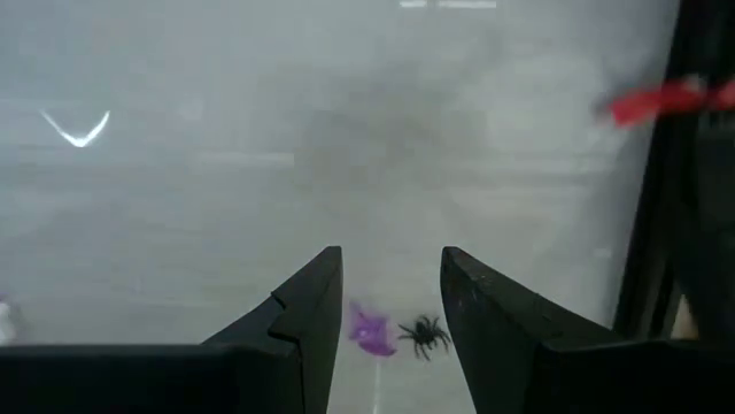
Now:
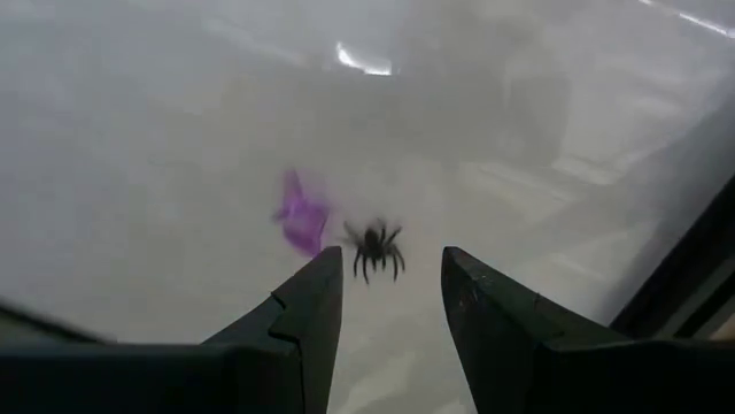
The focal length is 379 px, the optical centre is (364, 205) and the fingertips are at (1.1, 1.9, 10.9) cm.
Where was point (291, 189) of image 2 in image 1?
[356, 314]
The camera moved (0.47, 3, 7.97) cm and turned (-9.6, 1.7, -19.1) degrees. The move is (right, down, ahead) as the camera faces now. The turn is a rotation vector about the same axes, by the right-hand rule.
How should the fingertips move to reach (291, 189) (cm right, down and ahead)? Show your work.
Match in image 1: (356, 314)
Lens distortion: small
Without the rotation = (356, 314) rotated by (9.6, -1.7, 19.1) degrees = (321, 239)
Shift in y = 239 - 189 = 50 px
Pixels from centre = 239 - 205 = 34 px
Depth = (focal length * move down - pixels from centre * move ahead) / shift = (379 * 3 - 34 * 7.97) / 50 = (1137 - 270.98) / 50 = 866.02 / 50 = 17.3 cm
Right of the camera = (x - centre x) * depth / focal length = (291 - 364) * 17.3 / 379 = -3.3 cm
Down from the camera = (y - centre y) * depth / focal length = (189 - 205) * 17.3 / 379 = -0.7 cm
Offset = (right, down, depth) - fingertips = (-3.3, -0.7, 17.3) - (1.1, 1.9, 10.9) = (-4.4, -2.6, 6.4) cm
If I closed now, would that point be between the fingertips? no
